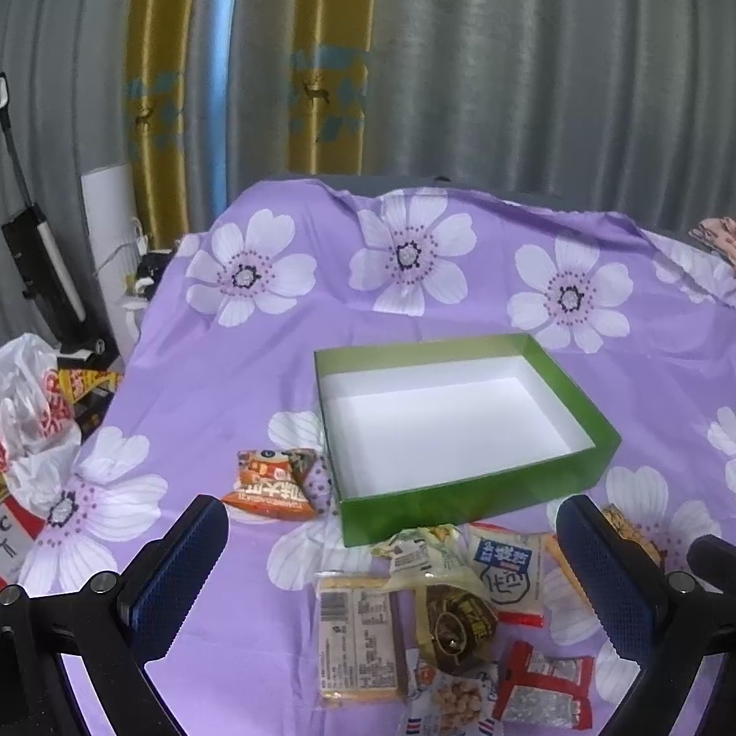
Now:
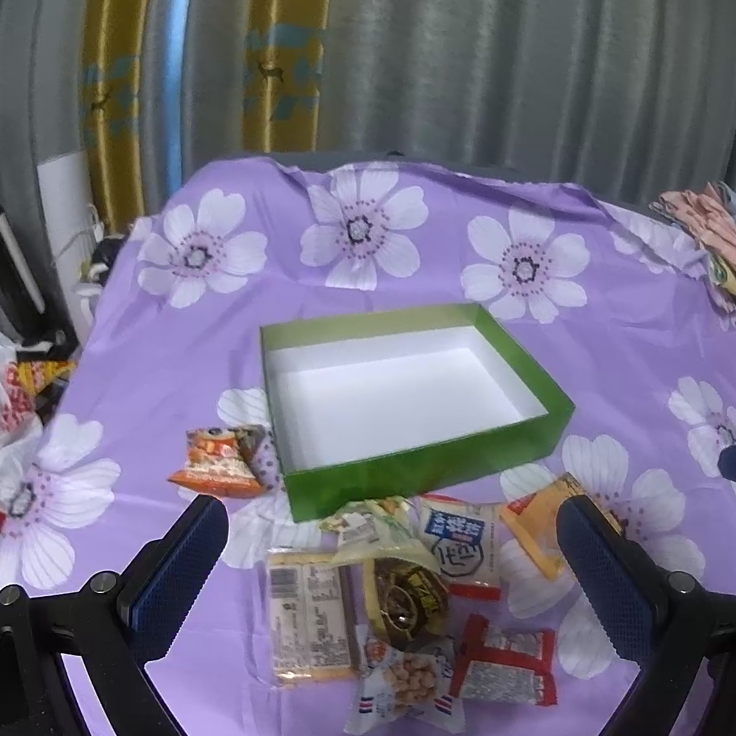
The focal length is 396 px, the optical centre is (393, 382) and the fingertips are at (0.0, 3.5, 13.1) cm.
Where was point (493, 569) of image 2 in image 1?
[538, 597]
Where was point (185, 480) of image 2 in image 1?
[238, 501]
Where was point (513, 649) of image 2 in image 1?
[554, 675]
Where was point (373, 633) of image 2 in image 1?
[422, 657]
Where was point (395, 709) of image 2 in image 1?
[441, 730]
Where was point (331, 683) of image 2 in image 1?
[376, 704]
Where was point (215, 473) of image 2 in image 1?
[268, 495]
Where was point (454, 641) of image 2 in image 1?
[499, 666]
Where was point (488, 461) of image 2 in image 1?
[535, 491]
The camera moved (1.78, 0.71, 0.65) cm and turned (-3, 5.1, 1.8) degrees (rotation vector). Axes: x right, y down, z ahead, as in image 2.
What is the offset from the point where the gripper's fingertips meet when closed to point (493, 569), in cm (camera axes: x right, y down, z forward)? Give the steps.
Match in image 1: (538, 597)
Lens distortion: too large to triangulate
Depth by eye ≈ 27.6 cm
Right of the camera ≈ 7.8 cm
Down from the camera ≈ 14.6 cm
From the fingertips = (right, down, depth) - fingertips = (7.8, 14.6, 27.6) - (0.0, 3.5, 13.1) = (7.8, 11.1, 14.5) cm
Between the fingers? no
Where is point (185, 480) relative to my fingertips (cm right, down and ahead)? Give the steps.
Match in image 1: (238, 501)
Lens distortion: too large to triangulate
Depth by eye ≈ 28.3 cm
Right of the camera ≈ -16.9 cm
Down from the camera ≈ 8.0 cm
From the fingertips = (right, down, depth) - fingertips = (-16.9, 8.0, 28.3) - (0.0, 3.5, 13.1) = (-16.9, 4.5, 15.2) cm
Between the fingers? no
